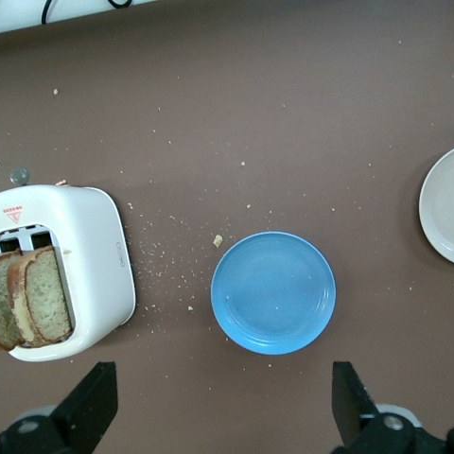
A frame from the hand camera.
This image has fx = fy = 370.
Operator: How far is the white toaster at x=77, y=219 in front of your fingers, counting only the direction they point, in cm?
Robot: roughly 30.1 cm
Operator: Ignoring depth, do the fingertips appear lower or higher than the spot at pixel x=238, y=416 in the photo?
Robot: higher
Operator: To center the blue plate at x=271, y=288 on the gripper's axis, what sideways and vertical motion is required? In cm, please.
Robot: right 4.6 cm; down 6.9 cm
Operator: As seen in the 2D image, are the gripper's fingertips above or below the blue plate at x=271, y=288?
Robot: below
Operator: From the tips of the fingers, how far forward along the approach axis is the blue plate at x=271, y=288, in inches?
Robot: roughly 16.8 in
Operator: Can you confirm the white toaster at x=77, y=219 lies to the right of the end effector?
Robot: no
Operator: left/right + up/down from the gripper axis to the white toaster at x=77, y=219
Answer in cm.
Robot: left 20.7 cm; up 5.0 cm
